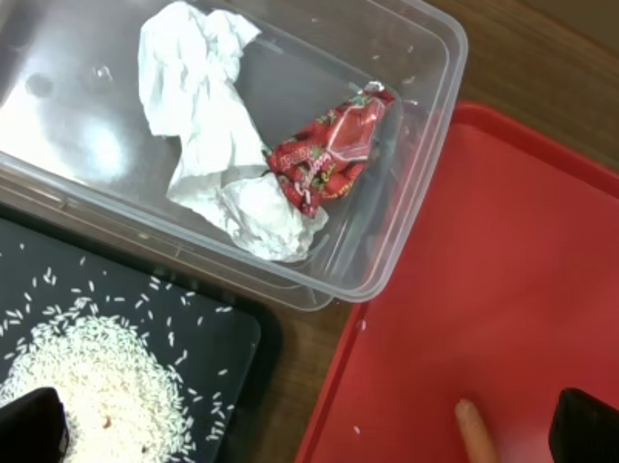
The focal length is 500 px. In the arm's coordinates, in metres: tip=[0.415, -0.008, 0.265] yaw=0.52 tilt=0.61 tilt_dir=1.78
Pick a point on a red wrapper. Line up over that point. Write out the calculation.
Red wrapper: at (317, 164)
Going straight down, the gripper lands at: (232, 330)
Gap right in the picture ≈ 0.054 m
Gap up in the picture ≈ 0.117 m
Picture right, in the arm's axes = (cos(yaw), sin(yaw)) = (cos(0.52), sin(0.52)) = (0.868, 0.497)
Picture up, in the arm's axes = (-sin(yaw), cos(yaw)) = (-0.497, 0.868)
Move = gap right × picture right + gap up × picture up = 0.054 × (0.868, 0.497) + 0.117 × (-0.497, 0.868) = (-0.011, 0.128) m
Goal = tip + move = (0.415, -0.008) + (-0.011, 0.128) = (0.404, 0.120) m
Length of the move = √((-0.011)² + 0.128²) = 0.128 m
Lined up before the move (within 0.02 m)? 0.128 ≥ 0.02, so no
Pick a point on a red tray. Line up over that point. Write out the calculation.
Red tray: at (544, 298)
Going straight down, the gripper lands at: (232, 330)
Gap right in the picture ≈ 0.256 m
Gap up in the picture ≈ 0.024 m
Picture right, in the arm's axes = (cos(yaw), sin(yaw)) = (cos(0.52), sin(0.52)) = (0.868, 0.497)
Picture up, in the arm's axes = (-sin(yaw), cos(yaw)) = (-0.497, 0.868)
Move = gap right × picture right + gap up × picture up = 0.256 × (0.868, 0.497) + 0.024 × (-0.497, 0.868) = (0.210, 0.148) m
Goal = tip + move = (0.415, -0.008) + (0.210, 0.148) = (0.625, 0.140) m
Length of the move = √(0.210² + 0.148²) = 0.257 m
Lined up before the move (within 0.02 m)? 0.257 ≥ 0.02, so no
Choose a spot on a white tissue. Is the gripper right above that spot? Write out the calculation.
White tissue: at (193, 43)
Going straight down, the gripper lands at: (232, 330)
Gap right in the picture ≈ -0.033 m
Gap up in the picture ≈ 0.192 m
Picture right, in the arm's axes = (cos(yaw), sin(yaw)) = (cos(0.52), sin(0.52)) = (0.868, 0.497)
Picture up, in the arm's axes = (-sin(yaw), cos(yaw)) = (-0.497, 0.868)
Move = gap right × picture right + gap up × picture up = -0.033 × (0.868, 0.497) + 0.192 × (-0.497, 0.868) = (-0.124, 0.150) m
Goal = tip + move = (0.415, -0.008) + (-0.124, 0.150) = (0.291, 0.142) m
Length of the move = √((-0.124)² + 0.150²) = 0.195 m
Lined up (within 0.02 m)? 0.195 ≥ 0.02, so no
